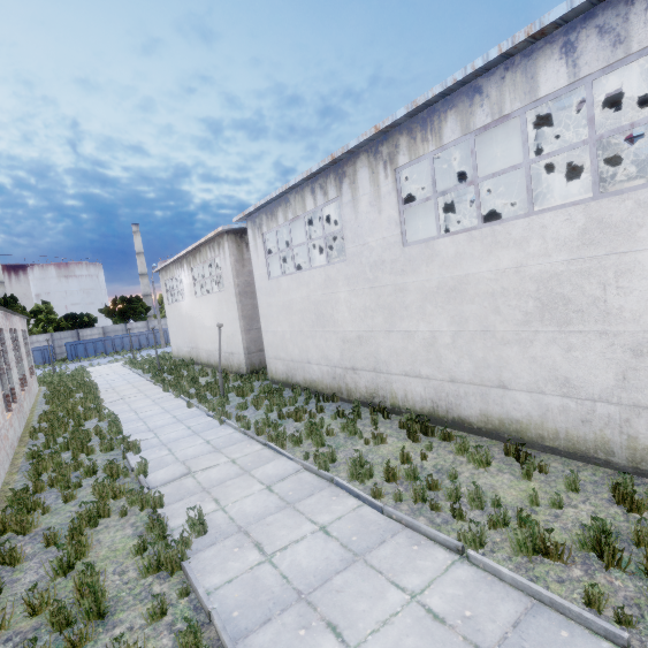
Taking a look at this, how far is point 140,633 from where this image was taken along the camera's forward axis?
4562 millimetres

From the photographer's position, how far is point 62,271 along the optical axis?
73327 millimetres

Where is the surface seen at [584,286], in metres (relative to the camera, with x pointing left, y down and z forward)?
(-4.78, -0.70, 6.75)

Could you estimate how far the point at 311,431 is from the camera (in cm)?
1001

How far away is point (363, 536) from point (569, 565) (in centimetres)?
279

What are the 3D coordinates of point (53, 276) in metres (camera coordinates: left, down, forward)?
(53.28, -9.32, 72.82)

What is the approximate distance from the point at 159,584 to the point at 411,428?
6326 millimetres

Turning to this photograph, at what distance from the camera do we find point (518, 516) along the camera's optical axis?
5483 mm

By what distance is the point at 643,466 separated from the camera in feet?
21.0

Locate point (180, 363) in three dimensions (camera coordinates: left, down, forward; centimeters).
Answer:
(1100, 299, 2821)

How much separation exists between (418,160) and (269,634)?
9734mm

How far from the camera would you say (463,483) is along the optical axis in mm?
6975

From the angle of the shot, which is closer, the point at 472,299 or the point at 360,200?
the point at 472,299

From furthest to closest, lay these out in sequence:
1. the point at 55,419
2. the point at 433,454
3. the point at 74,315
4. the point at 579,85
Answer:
the point at 74,315 > the point at 55,419 > the point at 433,454 > the point at 579,85

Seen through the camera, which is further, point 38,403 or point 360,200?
point 38,403

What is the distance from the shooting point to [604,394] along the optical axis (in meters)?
6.73

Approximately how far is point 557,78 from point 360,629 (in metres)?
9.09

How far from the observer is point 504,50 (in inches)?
271

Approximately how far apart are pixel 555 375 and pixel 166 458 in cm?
978

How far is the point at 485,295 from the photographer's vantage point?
27.3 ft

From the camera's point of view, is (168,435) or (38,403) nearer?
(168,435)

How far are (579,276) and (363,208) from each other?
6.13 meters

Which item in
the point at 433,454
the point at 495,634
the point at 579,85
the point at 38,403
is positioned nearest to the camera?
the point at 495,634
